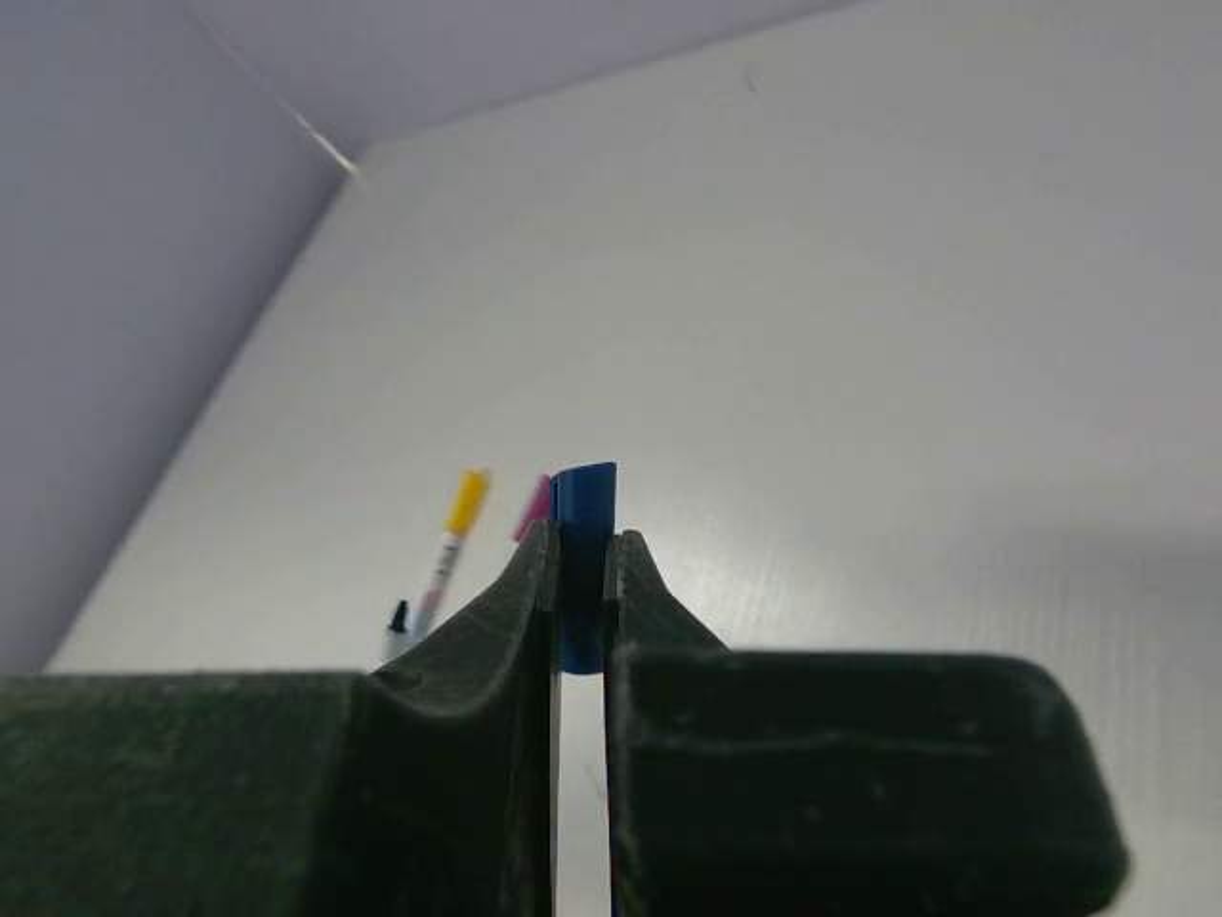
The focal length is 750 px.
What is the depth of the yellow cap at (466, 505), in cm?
45.0
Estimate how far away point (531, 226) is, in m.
0.576
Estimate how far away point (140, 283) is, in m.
0.694
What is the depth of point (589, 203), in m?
0.553
